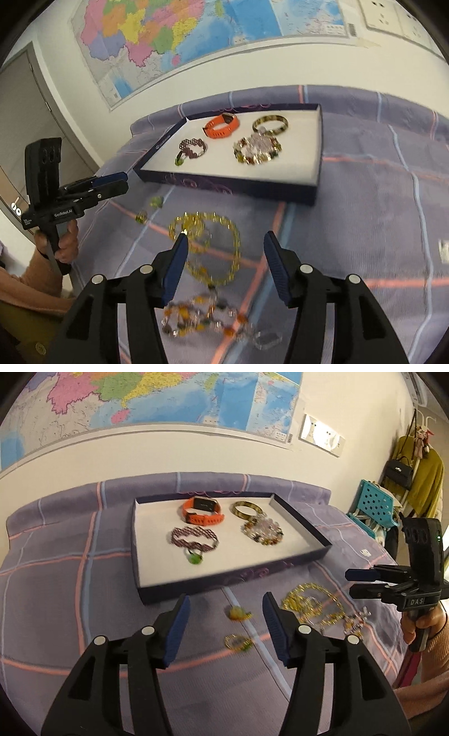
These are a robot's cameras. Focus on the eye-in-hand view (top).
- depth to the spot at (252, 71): 32.5 cm
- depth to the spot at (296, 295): 5.8 cm
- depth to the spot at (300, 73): 28.0 cm
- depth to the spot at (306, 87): 28.3 cm
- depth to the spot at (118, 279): 6.6 cm
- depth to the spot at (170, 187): 25.7 cm
